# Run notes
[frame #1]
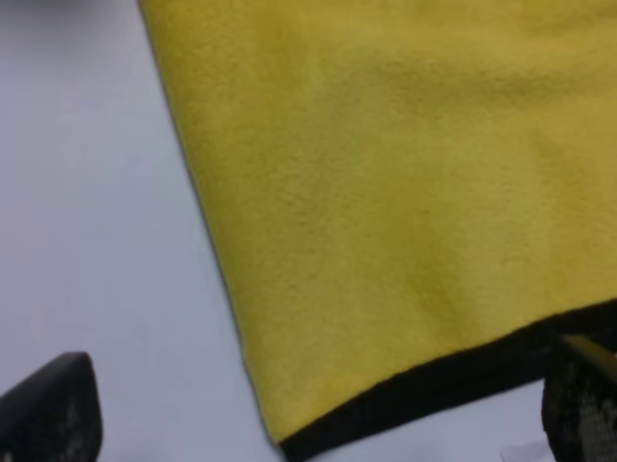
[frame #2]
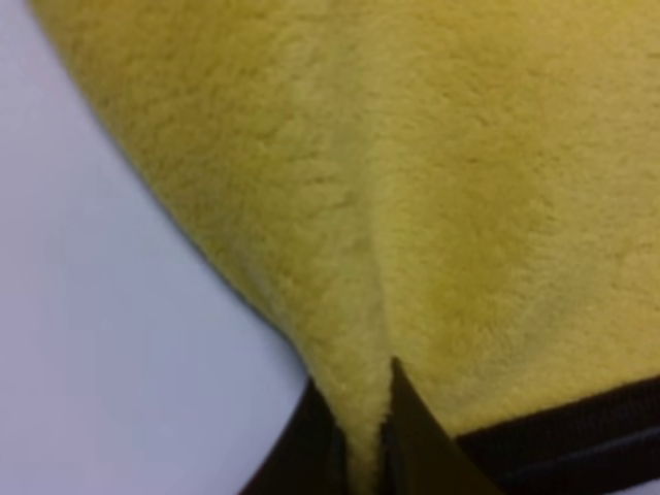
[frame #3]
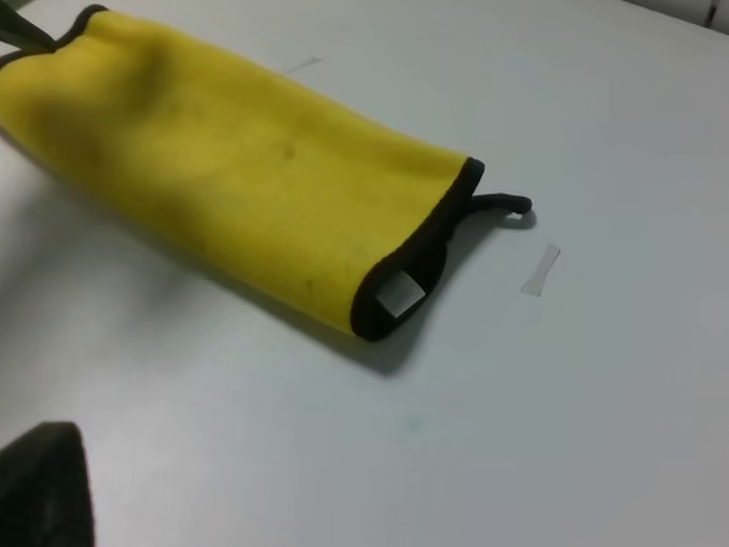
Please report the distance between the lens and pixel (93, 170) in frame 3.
Around 47.9 centimeters
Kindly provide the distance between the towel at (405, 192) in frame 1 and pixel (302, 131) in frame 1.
Around 4.2 centimeters
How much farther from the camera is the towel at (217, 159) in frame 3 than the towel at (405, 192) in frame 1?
28.2 centimeters
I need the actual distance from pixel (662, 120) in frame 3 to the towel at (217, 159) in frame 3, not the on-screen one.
Around 28.3 centimeters
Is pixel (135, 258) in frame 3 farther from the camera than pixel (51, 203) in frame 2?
Yes
